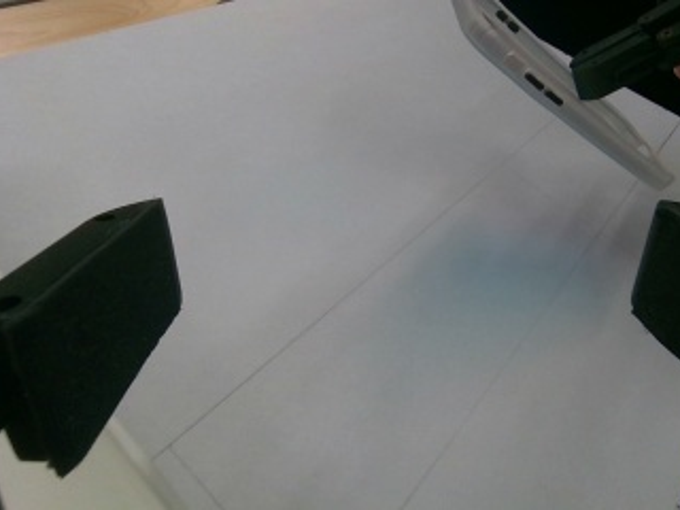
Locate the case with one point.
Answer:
[564, 90]

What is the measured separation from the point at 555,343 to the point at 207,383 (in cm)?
19.8

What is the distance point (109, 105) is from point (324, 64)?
178 millimetres

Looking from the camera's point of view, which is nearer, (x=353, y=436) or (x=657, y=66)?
(x=353, y=436)

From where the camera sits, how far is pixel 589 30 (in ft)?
1.788

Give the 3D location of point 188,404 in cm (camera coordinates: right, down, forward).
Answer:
(-6.9, 6.9, 21.7)

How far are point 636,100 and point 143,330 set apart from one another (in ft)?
1.811

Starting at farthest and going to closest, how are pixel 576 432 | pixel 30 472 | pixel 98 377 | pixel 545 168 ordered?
pixel 545 168
pixel 576 432
pixel 30 472
pixel 98 377

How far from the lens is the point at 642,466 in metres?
0.230

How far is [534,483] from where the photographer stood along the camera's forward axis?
0.713ft

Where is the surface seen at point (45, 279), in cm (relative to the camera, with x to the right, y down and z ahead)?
(-3.9, 0.3, 6.4)

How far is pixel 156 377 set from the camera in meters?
0.223

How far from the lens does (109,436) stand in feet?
0.666

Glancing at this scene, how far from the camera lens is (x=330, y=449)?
0.214 m

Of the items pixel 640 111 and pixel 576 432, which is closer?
pixel 576 432

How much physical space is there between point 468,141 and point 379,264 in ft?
0.525

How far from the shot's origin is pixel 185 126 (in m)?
0.333

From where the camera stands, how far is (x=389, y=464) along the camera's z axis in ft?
0.701
